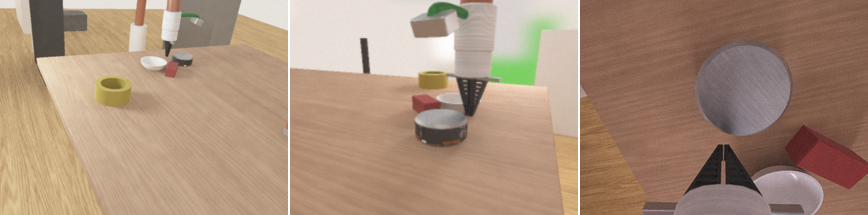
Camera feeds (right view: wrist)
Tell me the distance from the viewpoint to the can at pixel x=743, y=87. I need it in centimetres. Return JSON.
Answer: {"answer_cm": 12.3}
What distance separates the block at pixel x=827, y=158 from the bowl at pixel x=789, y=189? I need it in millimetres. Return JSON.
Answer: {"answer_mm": 84}
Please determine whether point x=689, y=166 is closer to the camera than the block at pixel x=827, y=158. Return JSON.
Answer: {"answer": false}
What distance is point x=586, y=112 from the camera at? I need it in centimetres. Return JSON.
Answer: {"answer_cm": 98.4}
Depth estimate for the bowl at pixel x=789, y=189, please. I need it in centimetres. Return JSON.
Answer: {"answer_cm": 20.5}
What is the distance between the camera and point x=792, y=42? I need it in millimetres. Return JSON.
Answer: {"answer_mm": 143}
